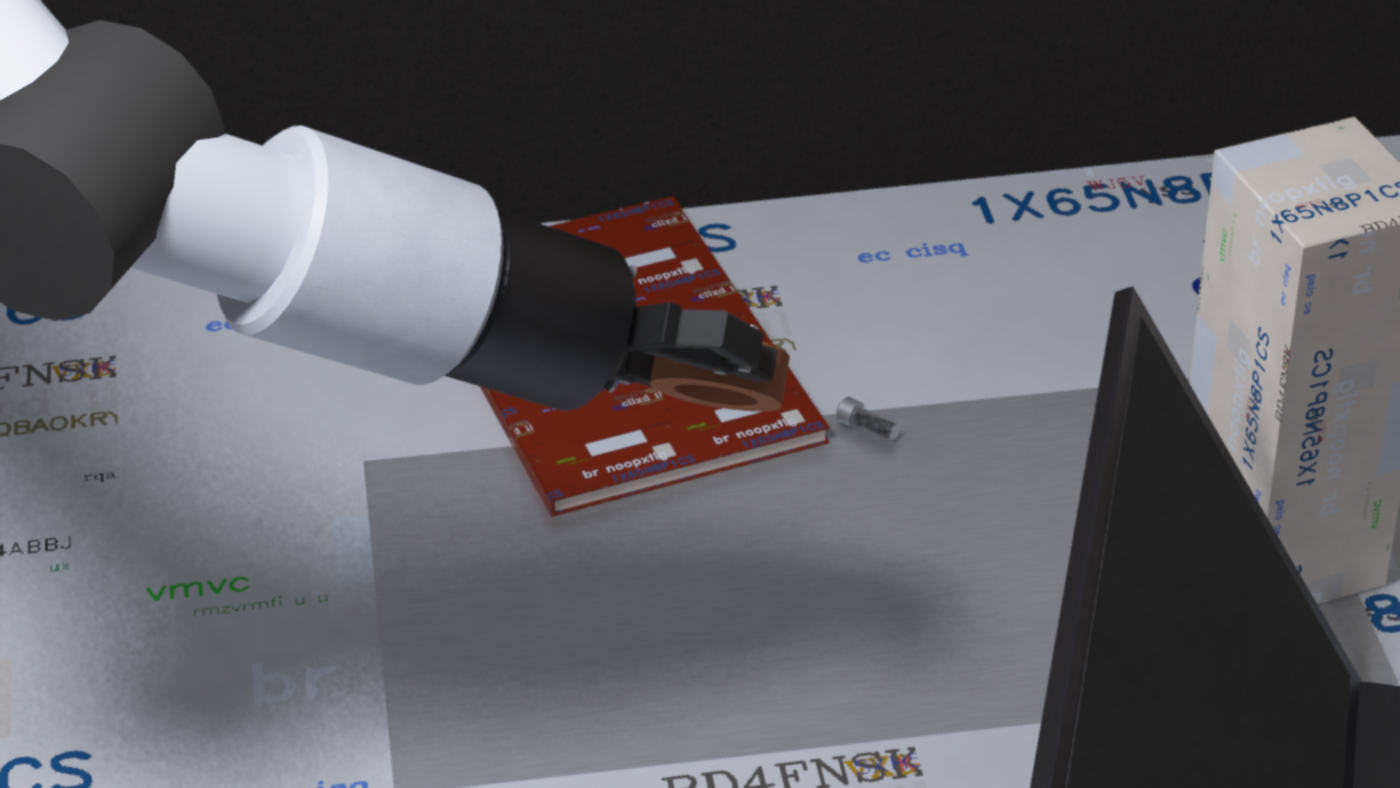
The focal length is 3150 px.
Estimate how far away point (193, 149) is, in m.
1.037
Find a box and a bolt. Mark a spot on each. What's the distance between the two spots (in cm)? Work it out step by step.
Box: pixel (1308, 343), depth ≈ 124.2 cm
Bolt: pixel (865, 418), depth ≈ 142.9 cm
Offset across the image ≈ 16.8 cm
Depth offset = 142.9 − 124.2 = 18.7 cm
Total distance = √(offset across the image² + depth offset²) = √(16.8² + 18.7²) = 25.1 cm
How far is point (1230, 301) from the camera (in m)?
1.280
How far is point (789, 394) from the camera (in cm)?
144.1
